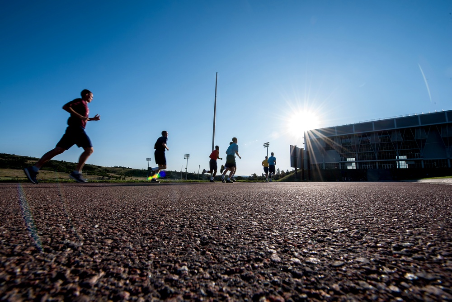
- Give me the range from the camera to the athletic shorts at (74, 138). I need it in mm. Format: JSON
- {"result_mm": 4857}
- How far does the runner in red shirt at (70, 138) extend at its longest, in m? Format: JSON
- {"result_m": 1.977}
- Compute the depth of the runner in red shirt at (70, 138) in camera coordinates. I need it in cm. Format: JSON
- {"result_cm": 481.6}
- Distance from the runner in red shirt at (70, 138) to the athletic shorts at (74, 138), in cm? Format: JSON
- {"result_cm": 6.6}
